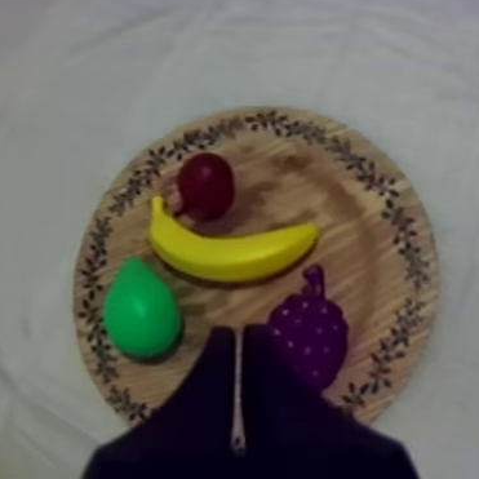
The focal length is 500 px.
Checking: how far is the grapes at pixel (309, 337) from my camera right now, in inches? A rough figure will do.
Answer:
14 in
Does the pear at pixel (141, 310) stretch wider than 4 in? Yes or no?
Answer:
no
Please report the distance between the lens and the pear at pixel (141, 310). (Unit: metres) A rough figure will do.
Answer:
0.39 m
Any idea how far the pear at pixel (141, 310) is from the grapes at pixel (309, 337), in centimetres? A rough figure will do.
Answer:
13 cm
